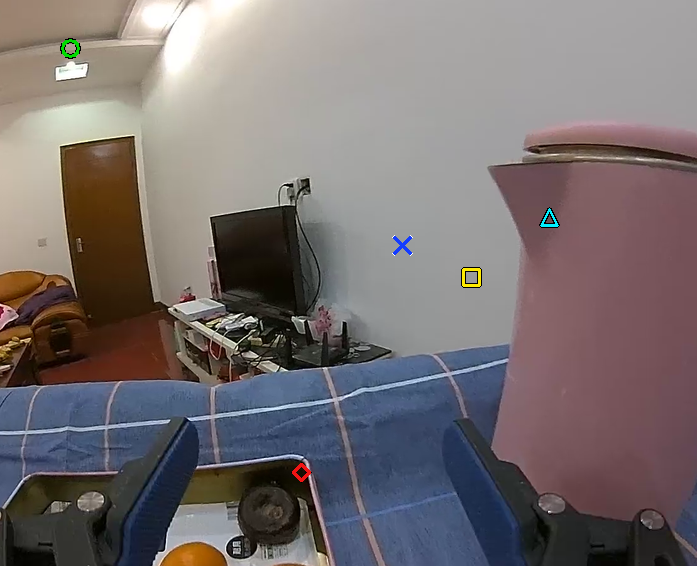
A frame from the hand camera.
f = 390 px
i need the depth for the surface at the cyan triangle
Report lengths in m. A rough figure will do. 0.13 m
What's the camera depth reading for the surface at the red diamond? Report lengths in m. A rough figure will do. 0.21 m
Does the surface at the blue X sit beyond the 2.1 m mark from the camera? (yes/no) No
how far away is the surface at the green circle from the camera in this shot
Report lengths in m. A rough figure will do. 2.32 m
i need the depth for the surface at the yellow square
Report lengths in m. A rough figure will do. 1.10 m
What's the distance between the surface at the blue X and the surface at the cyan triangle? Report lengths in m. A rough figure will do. 1.16 m
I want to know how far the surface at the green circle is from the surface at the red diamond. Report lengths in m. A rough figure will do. 3.95 m
